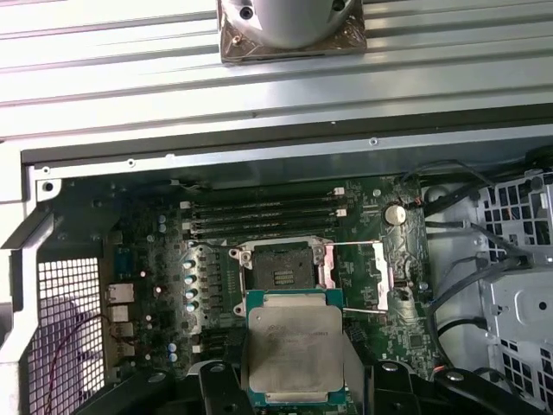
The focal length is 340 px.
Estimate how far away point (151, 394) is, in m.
0.094
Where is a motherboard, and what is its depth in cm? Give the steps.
Position in the image: (193, 248)
Endpoints: (108, 292), (428, 276)
Apparent size = sqrt((428 - 108)^2 + (292 - 276)^2) = 320 px
True size ≈ 30.0 cm
Depth = focal length * true size / apparent size = 340 * 30.0 / 320 = 31.9 cm
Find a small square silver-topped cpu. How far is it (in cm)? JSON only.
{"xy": [295, 347], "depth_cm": 15.8}
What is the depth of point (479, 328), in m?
0.340
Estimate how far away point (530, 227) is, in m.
0.279
